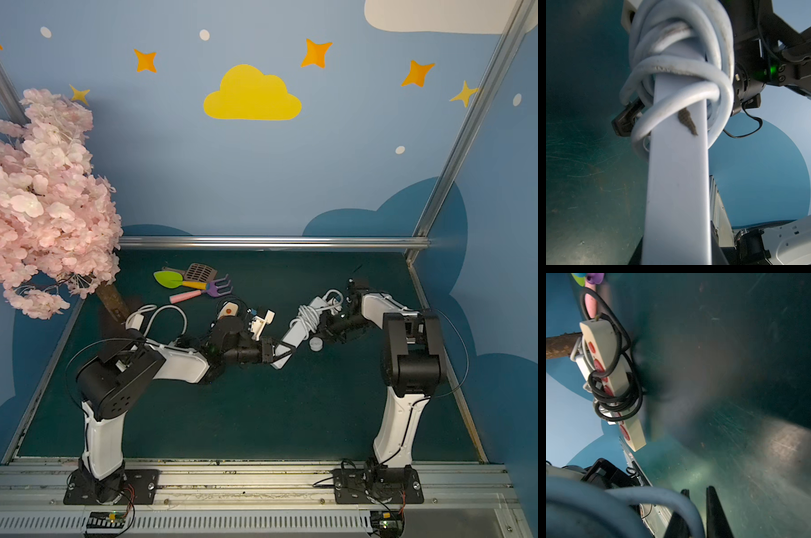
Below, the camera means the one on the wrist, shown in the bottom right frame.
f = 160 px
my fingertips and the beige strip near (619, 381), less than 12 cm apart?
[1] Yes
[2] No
2
